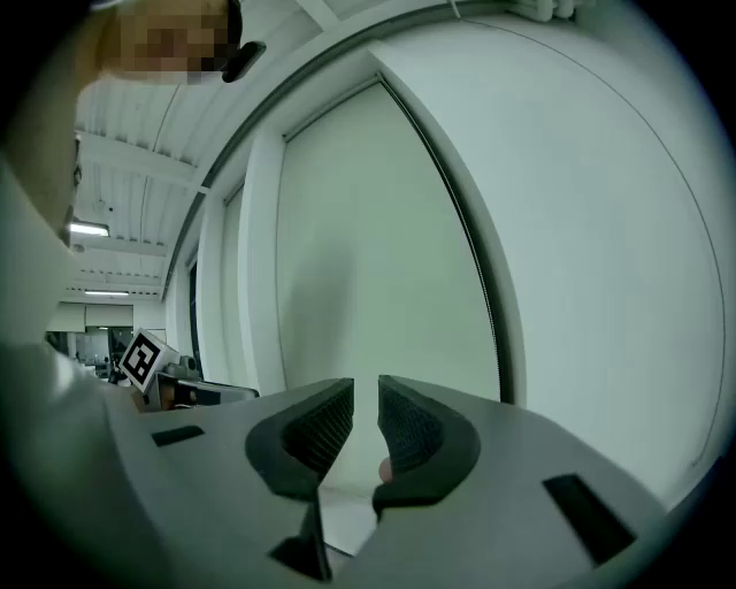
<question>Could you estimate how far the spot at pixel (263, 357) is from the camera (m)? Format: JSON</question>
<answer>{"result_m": 0.595}</answer>
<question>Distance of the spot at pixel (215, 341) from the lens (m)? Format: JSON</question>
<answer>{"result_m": 1.081}</answer>
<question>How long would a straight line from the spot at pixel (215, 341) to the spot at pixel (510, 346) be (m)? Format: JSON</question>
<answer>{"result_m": 1.685}</answer>
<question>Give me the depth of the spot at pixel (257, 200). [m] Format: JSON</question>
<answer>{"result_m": 0.699}</answer>
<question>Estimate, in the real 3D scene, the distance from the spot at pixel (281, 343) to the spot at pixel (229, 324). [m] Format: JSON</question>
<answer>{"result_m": 0.743}</answer>
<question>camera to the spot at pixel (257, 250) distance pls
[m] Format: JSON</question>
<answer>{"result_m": 0.669}</answer>
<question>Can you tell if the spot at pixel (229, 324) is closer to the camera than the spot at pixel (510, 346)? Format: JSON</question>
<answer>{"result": false}</answer>
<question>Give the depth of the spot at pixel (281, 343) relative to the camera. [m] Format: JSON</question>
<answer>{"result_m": 0.687}</answer>
